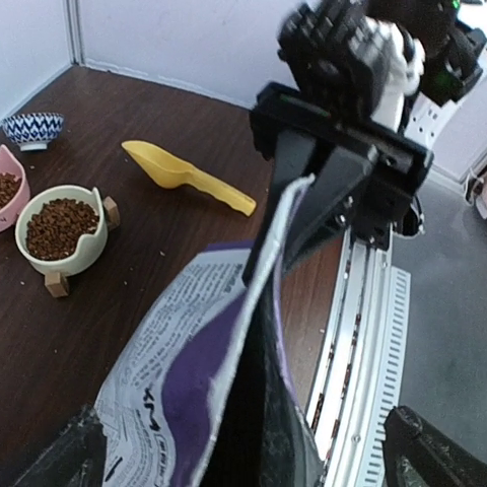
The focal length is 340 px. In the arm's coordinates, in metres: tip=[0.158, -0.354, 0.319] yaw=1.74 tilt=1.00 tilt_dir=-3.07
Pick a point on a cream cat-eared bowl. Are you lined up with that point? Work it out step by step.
Cream cat-eared bowl: at (75, 264)
Going straight down, the gripper lands at: (204, 443)
Gap right in the image ≈ -0.175 m
Gap up in the image ≈ 0.193 m
Image right, in the arm's axes = (cos(yaw), sin(yaw)) = (cos(1.74), sin(1.74)) = (-0.168, 0.986)
Image up, in the arm's axes = (-sin(yaw), cos(yaw)) = (-0.986, -0.168)
Move = gap right × image right + gap up × image up = -0.175 × (-0.168, 0.986) + 0.193 × (-0.986, -0.168) = (-0.161, -0.205) m
Goal = tip + move = (0.158, -0.354) + (-0.161, -0.205) = (-0.003, -0.559) m
Length of the move = √((-0.161)² + (-0.205)²) = 0.261 m
Lined up (within 0.02 m)? 0.261 ≥ 0.02, so no
